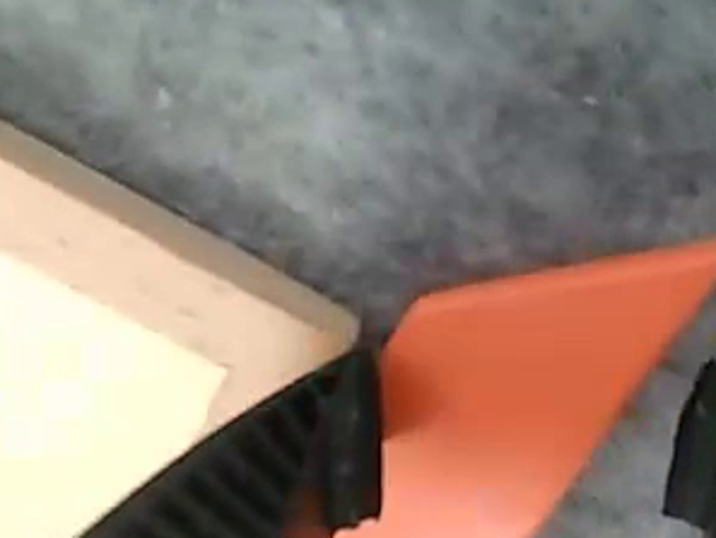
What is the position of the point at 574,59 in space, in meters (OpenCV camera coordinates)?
(0.023, -0.022, 0.112)

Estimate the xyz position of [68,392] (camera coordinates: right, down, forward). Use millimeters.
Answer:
(-33, 14, 130)

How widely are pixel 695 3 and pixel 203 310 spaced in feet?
0.202

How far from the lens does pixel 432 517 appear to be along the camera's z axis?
0.126 meters

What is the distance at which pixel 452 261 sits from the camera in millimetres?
121

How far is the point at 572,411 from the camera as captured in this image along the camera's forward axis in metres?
0.116

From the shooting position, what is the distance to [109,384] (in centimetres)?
12.9

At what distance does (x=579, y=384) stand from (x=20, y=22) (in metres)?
0.070

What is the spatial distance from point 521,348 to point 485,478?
1.7 cm

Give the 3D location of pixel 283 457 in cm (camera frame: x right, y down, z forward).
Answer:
(-0.7, 1.8, 10.7)

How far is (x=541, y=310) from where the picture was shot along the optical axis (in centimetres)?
11.3

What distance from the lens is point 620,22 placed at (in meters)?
0.110

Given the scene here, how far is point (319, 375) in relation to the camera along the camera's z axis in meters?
0.117

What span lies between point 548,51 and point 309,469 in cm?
4.9

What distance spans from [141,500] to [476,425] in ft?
0.124

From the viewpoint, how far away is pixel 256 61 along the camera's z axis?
0.116 m

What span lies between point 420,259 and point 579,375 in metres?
0.022

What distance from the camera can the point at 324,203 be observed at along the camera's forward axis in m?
0.121

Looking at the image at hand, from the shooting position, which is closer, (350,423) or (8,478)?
(350,423)
